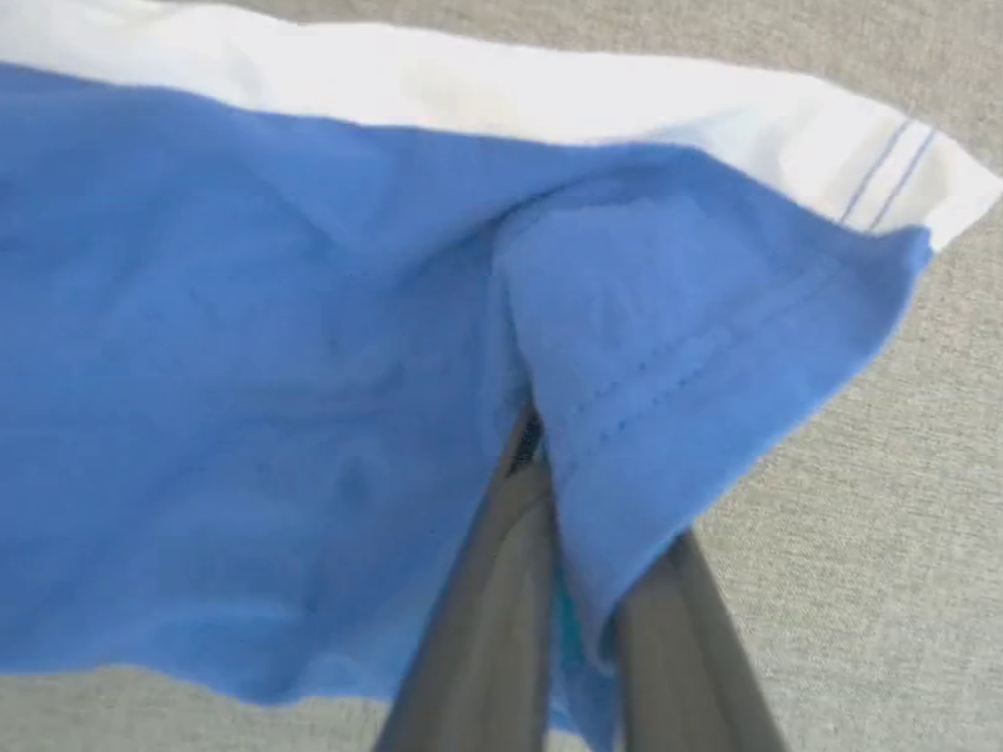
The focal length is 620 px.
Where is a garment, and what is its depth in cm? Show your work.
Location: (133, 377)
Edge pixels: (271, 703), (384, 26)
Size in the image = sqrt((384 - 271)^2 + (703 - 26)^2) = 686 px
Actual size: about 15.9 cm
Distance = focal length * actual size / size in the image = 620 * 15.9 / 686 = 14.4 cm
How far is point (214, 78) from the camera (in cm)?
13.3
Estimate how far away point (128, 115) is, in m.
0.127
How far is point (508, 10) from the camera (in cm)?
14.2
